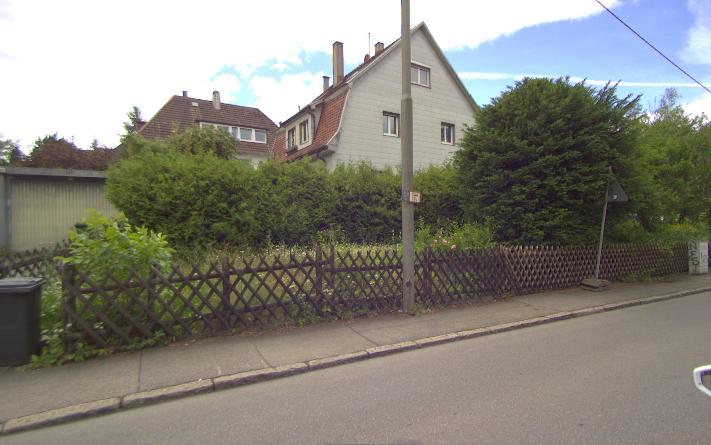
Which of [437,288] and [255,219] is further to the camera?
[255,219]

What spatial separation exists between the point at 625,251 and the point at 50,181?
17345 mm

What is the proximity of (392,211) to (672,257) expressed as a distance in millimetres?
9829

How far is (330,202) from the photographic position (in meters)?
10.4

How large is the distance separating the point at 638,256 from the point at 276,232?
1092 cm

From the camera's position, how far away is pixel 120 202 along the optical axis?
8013 mm

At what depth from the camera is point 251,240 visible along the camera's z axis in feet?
30.4

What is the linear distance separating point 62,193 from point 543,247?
13765mm

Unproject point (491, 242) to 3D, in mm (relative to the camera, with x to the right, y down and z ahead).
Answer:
(3068, 377, 8408)

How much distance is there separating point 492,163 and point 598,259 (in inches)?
156

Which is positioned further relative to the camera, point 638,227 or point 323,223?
point 638,227

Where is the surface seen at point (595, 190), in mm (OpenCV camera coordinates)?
(5880, -830, 9029)

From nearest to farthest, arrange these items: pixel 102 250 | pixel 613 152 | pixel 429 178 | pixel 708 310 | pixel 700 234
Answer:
1. pixel 102 250
2. pixel 708 310
3. pixel 613 152
4. pixel 429 178
5. pixel 700 234

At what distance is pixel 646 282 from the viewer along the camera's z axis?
1008cm

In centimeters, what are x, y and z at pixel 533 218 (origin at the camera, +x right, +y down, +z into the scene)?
(434, -16, 903)

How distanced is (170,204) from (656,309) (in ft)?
34.3

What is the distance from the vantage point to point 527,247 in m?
8.43

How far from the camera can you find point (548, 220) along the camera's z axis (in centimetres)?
868

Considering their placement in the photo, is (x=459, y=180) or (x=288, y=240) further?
(x=459, y=180)

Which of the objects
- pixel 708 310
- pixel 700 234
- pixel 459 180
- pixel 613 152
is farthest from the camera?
pixel 700 234

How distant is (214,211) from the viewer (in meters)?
8.81

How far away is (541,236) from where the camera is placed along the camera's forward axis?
923 cm

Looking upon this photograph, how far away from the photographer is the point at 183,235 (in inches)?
331
